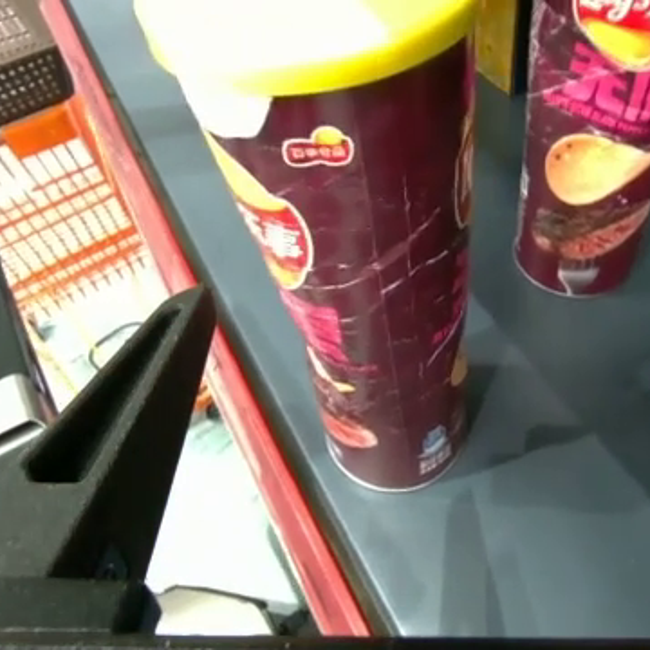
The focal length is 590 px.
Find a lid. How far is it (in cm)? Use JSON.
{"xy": [275, 47], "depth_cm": 11.0}
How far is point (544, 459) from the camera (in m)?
0.285
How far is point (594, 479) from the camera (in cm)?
27.7
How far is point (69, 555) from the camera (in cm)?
6.7
